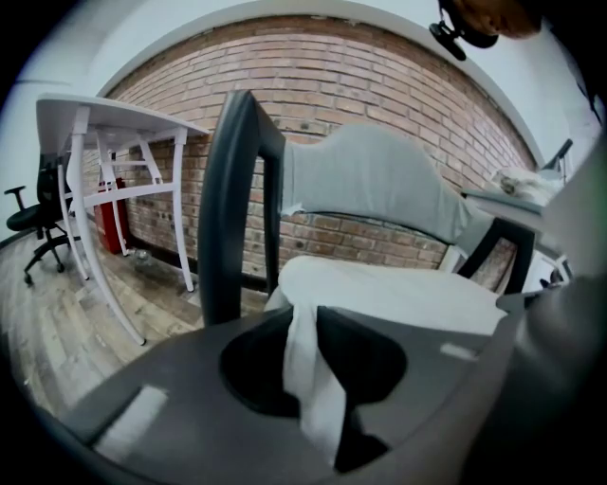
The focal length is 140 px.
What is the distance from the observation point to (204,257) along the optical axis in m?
0.07

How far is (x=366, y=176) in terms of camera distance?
317mm

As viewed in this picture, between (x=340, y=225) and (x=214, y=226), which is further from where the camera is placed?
(x=340, y=225)

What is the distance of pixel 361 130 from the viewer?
295 millimetres

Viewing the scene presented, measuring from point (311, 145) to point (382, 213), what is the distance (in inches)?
9.86

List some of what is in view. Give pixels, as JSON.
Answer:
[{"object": "black office chair", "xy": [34, 224]}, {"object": "brick wall", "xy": [378, 84]}]

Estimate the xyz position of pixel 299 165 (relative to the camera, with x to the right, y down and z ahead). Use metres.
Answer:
(-0.008, -0.112, 0.204)

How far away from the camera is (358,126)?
294 mm

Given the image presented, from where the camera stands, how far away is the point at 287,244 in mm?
627

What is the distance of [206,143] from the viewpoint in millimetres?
485

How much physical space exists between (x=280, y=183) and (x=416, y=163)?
0.38 meters

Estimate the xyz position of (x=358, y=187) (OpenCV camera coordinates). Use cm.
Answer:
(13.0, -12.5, 32.1)

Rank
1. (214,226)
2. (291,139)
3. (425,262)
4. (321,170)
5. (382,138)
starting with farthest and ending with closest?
(425,262)
(291,139)
(382,138)
(321,170)
(214,226)

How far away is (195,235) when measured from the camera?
0.65 m

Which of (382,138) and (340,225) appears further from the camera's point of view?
(340,225)

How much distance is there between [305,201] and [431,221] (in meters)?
0.34

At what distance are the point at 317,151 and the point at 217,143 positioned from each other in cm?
22.2

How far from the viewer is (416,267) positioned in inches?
24.66
